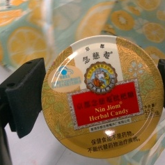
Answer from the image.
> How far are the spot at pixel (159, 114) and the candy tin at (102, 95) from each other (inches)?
1.3
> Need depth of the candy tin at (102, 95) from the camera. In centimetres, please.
7.7
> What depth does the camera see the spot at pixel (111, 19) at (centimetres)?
28.0
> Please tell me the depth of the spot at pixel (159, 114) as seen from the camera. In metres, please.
0.079
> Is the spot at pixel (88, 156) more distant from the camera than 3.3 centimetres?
yes
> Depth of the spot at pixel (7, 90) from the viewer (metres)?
0.068
